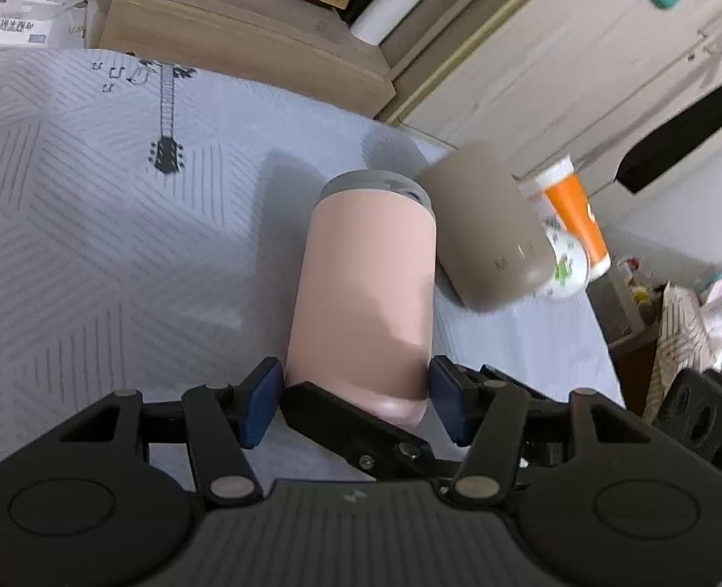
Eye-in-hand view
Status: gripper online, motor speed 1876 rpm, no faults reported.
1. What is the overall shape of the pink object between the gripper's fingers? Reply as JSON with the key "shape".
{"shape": "cylindrical"}
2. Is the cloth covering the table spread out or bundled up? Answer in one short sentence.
The cloth is spread out over the table.
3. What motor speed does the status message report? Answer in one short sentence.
The reported motor speed is 1876 rpm.
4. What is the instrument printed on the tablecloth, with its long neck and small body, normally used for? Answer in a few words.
Playing music
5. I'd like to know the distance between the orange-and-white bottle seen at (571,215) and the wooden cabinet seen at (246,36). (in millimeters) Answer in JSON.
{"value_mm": 453}
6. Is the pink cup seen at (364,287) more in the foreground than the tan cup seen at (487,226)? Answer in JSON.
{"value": true}
